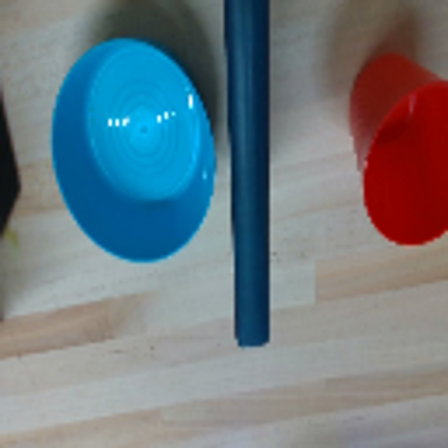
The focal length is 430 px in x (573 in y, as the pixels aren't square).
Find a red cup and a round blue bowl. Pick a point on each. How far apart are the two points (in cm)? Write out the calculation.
Red cup: pixel (404, 190), depth ~ 30.4 cm
Round blue bowl: pixel (134, 155), depth ~ 34.4 cm
Offset across the image ~ 19.8 cm
Depth offset = 34.4 - 30.4 = 4.0 cm
Distance = sqrt(offset across the image**2 + depth offset**2) = sqrt(19.8**2 + 4.0**2) = 20.2 cm
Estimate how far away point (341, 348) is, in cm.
41.8
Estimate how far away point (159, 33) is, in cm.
31.4
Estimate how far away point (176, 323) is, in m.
0.41
